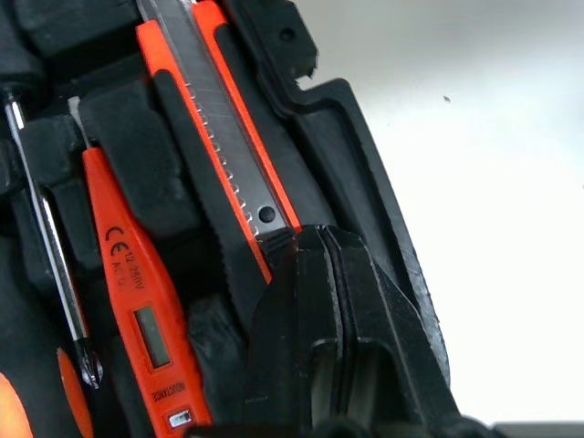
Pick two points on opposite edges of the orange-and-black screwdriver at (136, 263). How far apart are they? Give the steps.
Real span ≈ 1.4 cm
Endpoints: (105, 274), (159, 256)
Span in the image = sqrt((159 - 105)^2 + (274 - 256)^2) = 57 px
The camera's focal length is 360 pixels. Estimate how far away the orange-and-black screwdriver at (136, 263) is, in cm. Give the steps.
Distance from the camera = focal length * real span / span in the image = 360 * 1.4 / 57 = 8.8 cm
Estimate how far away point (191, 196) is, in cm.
9.8
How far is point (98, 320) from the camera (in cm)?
10.3
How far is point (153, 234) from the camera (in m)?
0.099
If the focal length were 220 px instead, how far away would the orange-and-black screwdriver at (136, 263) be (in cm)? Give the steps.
Distance from the camera = focal length * real span / span in the image = 220 * 1.4 / 57 = 5.4 cm
